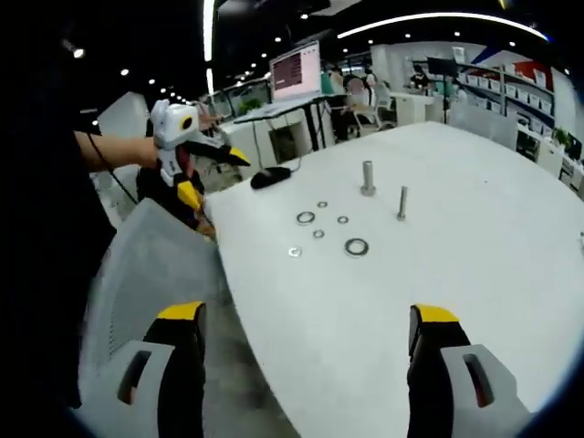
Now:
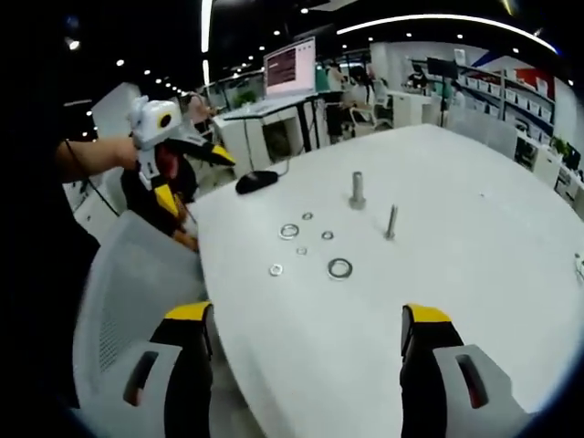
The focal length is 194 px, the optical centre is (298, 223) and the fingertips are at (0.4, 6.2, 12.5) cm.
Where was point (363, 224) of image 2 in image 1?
[375, 208]
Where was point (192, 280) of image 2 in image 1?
[209, 266]
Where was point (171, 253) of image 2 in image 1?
[190, 241]
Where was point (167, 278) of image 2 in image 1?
[185, 264]
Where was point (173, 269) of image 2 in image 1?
[192, 256]
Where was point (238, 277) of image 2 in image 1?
[257, 260]
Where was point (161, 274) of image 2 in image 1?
[180, 260]
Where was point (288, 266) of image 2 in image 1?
[307, 248]
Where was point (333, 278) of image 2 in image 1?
[350, 256]
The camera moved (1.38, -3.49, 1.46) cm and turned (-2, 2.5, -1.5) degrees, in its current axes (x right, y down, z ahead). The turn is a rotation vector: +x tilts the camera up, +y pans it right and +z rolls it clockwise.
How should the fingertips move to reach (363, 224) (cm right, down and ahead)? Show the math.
In image 1: (375, 208)
Lens distortion: small
Corrected for the turn = (375, 208) rotated by (2, -2.5, 1.5) degrees = (366, 203)
Parallax in y = 203 − 224 = -21 px
Pixels from centre = 203 − 223 = -20 px
Depth = (focal length × move down − pixels from centre × move ahead) / parallax = (194 × (-3.49) − (-20) × 1.46) / (-21) = (-677.06 − (-29.2)) / (-21) = -647.86 / (-21) = 30.9 cm
Right of the camera ≈ 10.7 cm
Down from the camera ≈ 0.2 cm
From the fingertips = (right, down, depth) − fingertips = (10.7, 0.2, 30.9) − (0.4, 6.2, 12.5) = (10.3, -6.0, 18.4) cm
Between the fingers? no
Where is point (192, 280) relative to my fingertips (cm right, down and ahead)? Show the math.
In image 1: (209, 266)
Lens distortion: too large to triangulate
Estimated depth ≈ 27.9 cm
Right of the camera ≈ -17.8 cm
Down from the camera ≈ 9.6 cm
From the fingertips = (right, down, depth) − fingertips = (-17.8, 9.6, 27.9) − (0.4, 6.2, 12.5) = (-18.2, 3.4, 15.4) cm
Between the fingers? no
